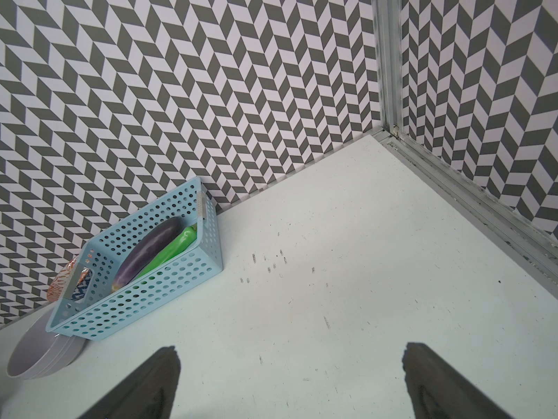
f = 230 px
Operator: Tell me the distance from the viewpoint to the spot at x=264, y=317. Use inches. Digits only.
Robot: 13.1
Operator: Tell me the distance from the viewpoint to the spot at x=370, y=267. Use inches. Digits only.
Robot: 13.1
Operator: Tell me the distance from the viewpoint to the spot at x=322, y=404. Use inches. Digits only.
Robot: 9.9
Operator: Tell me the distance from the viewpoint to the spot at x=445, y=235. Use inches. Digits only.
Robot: 12.9
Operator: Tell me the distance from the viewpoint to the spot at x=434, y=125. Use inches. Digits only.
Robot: 17.5
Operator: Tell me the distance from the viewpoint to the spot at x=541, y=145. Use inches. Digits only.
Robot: 11.2
